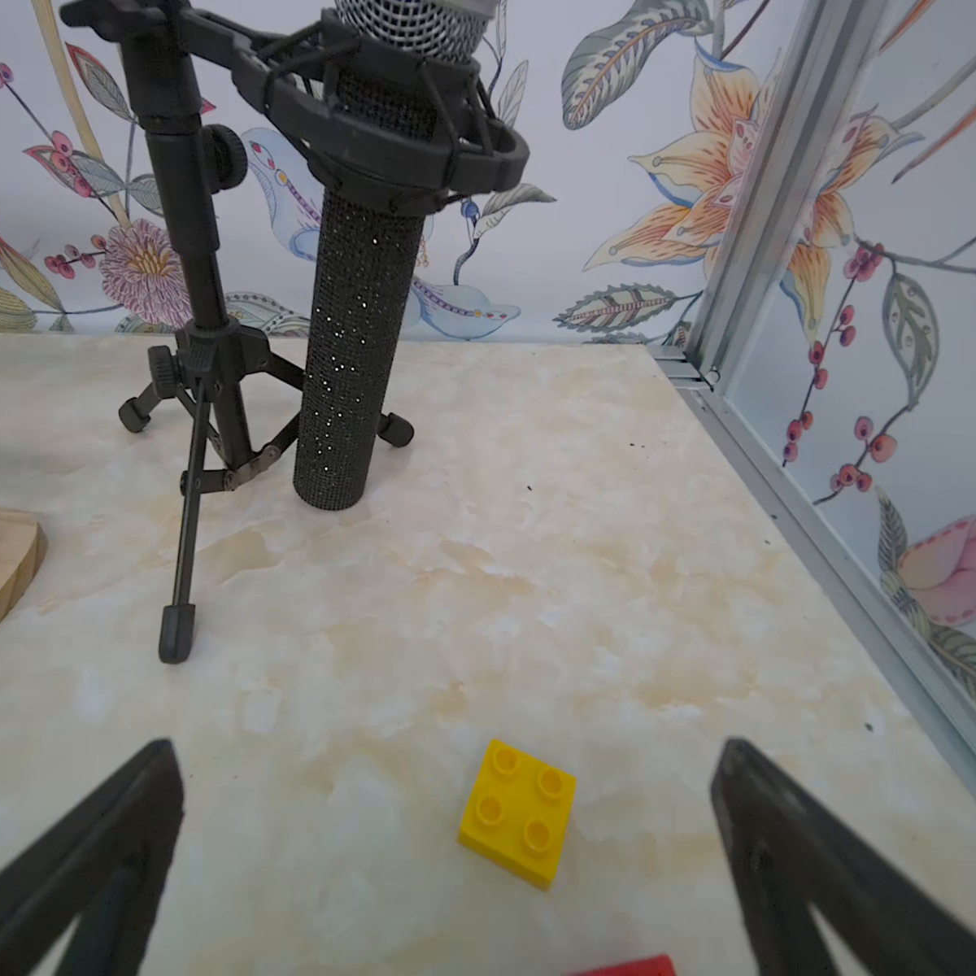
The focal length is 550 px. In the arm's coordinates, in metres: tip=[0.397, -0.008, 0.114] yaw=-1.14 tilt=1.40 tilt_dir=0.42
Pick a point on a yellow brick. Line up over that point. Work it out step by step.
Yellow brick: at (516, 814)
Where the gripper would land: (425, 971)
Offset right in the picture ~ 0.028 m
Offset up in the picture ~ 0.035 m
Picture right, in the arm's axes = (cos(yaw), sin(yaw)) = (cos(-1.14), sin(-1.14)) = (0.418, -0.909)
Picture up, in the arm's axes = (-sin(yaw), cos(yaw)) = (0.909, 0.418)
Move = offset right * picture right + offset up * picture up = 0.028 * (0.418, -0.909) + 0.035 * (0.909, 0.418) = (0.044, -0.011) m
Target = tip + move = (0.397, -0.008) + (0.044, -0.011) = (0.441, -0.019) m
Distance to move = sqrt(0.044**2 + (-0.011)**2) = 0.045 m
Lined up before the move (within 0.02 m)? 0.045 >= 0.02, so no
